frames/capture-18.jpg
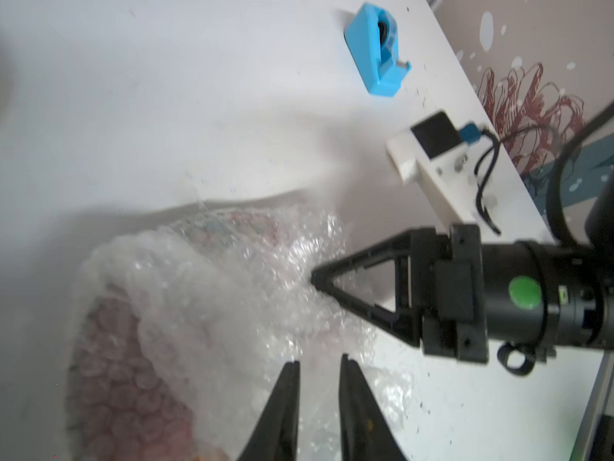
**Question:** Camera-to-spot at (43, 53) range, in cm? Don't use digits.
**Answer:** eighteen centimetres

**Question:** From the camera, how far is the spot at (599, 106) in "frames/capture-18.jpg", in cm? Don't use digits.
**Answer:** forty-two centimetres

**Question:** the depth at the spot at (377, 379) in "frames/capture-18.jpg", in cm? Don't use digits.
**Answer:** twenty centimetres

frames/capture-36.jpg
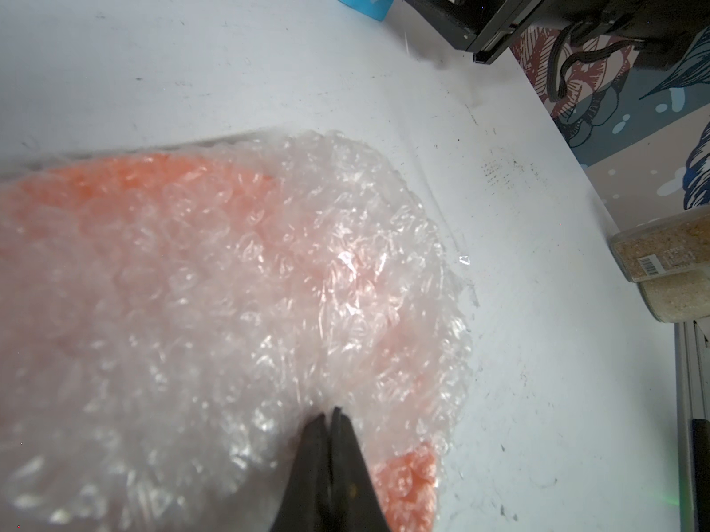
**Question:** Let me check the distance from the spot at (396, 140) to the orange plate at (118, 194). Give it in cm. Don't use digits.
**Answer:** fifteen centimetres

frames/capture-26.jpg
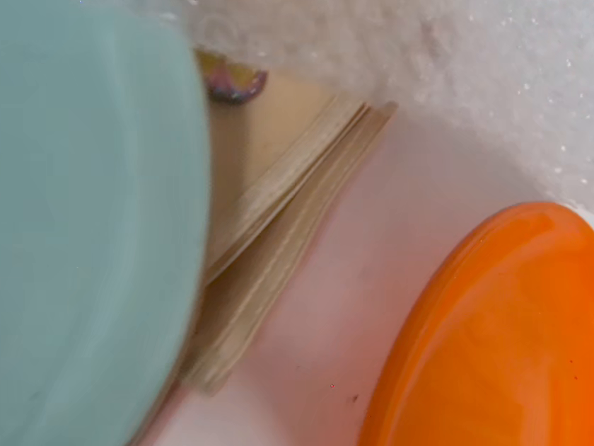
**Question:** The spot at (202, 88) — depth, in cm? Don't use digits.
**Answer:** twelve centimetres

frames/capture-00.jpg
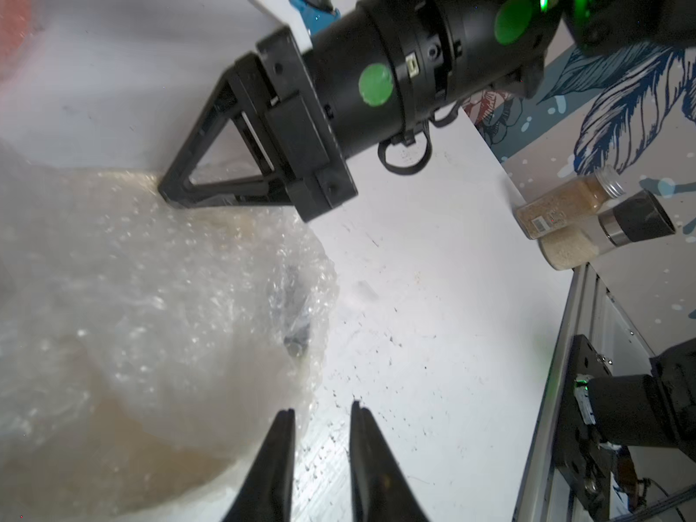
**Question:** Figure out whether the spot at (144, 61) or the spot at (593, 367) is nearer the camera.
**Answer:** the spot at (144, 61)

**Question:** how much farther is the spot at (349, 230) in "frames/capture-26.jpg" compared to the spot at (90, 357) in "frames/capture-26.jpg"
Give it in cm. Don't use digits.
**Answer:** five centimetres

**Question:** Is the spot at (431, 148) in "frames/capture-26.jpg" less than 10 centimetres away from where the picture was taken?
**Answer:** no

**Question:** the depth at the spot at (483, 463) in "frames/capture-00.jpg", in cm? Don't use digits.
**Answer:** twenty-four centimetres

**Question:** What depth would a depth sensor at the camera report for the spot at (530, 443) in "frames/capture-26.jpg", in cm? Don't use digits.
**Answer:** fourteen centimetres

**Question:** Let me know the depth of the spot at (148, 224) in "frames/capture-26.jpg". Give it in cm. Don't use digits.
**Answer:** twelve centimetres

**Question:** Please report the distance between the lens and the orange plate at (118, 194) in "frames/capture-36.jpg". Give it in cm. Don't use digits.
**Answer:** eight centimetres

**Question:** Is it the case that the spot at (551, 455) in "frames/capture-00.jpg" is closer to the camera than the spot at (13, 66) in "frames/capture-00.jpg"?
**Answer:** no

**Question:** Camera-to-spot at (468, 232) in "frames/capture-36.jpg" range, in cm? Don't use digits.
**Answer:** twenty-one centimetres

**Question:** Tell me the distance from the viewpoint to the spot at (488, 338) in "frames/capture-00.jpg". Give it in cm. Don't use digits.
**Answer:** thirty-one centimetres

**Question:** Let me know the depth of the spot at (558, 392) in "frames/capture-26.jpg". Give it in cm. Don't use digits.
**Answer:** fourteen centimetres

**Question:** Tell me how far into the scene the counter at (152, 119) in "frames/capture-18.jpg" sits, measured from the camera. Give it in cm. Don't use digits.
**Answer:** nineteen centimetres

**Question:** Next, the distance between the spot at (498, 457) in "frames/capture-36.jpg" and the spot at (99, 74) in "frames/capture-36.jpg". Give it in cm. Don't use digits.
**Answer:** twenty-three centimetres

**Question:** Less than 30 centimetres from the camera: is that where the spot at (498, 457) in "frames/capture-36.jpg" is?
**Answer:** yes

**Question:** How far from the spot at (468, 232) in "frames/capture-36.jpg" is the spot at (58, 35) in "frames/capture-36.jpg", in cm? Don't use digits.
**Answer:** twenty-two centimetres

